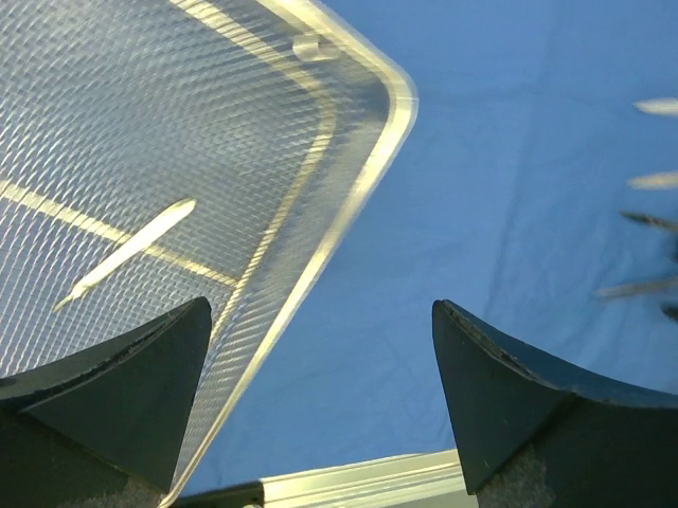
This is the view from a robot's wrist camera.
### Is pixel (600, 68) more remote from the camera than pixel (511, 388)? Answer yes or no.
yes

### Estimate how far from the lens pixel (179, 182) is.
about 0.284 m

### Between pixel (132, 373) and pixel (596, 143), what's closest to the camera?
pixel (132, 373)

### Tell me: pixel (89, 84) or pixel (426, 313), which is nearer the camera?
pixel (89, 84)

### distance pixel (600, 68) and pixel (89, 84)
about 0.390 m

